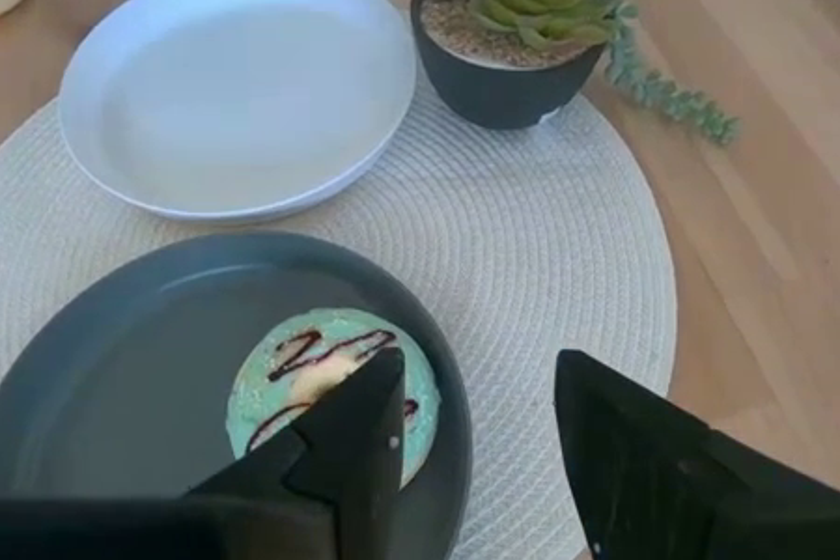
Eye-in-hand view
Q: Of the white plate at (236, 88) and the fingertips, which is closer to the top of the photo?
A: the white plate at (236, 88)
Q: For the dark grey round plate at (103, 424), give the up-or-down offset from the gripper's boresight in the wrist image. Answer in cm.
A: down 9.0 centimeters
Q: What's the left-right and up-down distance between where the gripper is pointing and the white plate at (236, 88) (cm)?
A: left 12.4 centimeters / up 4.0 centimeters
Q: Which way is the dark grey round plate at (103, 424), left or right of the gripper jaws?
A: left
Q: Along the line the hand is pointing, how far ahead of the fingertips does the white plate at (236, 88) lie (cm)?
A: 27.7 centimeters
